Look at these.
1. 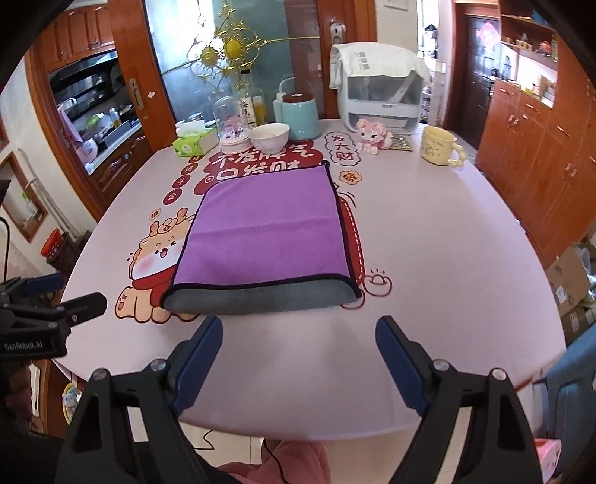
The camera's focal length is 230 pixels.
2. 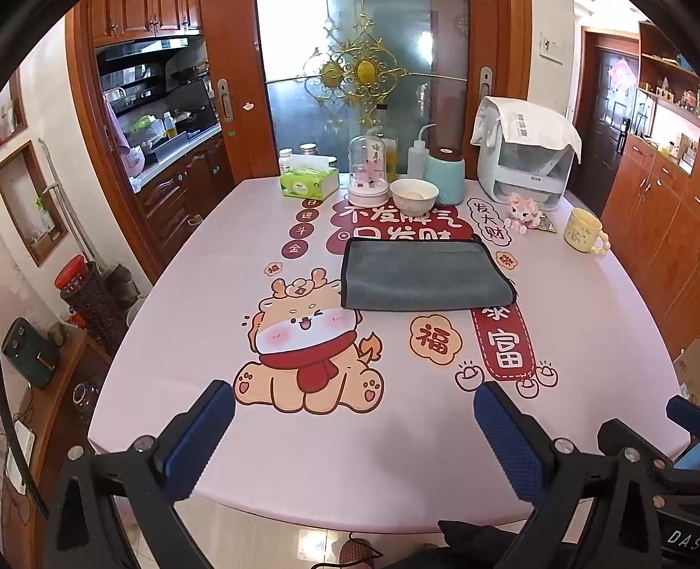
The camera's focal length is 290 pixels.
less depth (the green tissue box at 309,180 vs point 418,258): Point 418,258.
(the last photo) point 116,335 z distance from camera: 114 cm.
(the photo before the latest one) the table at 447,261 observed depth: 31 cm.
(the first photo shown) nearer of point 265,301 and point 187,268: Point 265,301.
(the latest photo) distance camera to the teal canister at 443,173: 62 cm.
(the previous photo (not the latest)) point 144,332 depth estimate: 29 cm.
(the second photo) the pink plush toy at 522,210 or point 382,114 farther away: Point 382,114.
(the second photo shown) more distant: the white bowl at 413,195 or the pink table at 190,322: The white bowl.
